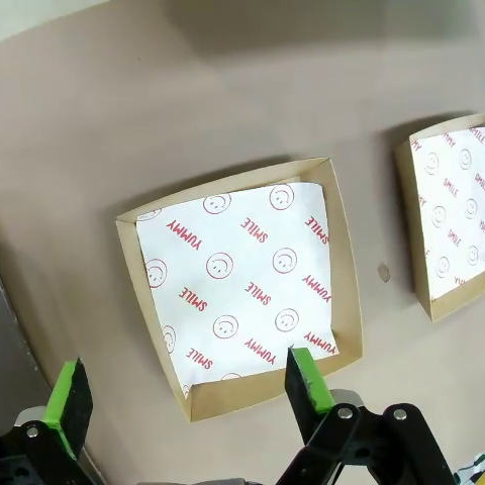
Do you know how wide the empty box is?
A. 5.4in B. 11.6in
A
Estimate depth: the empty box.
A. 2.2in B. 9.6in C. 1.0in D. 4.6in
B
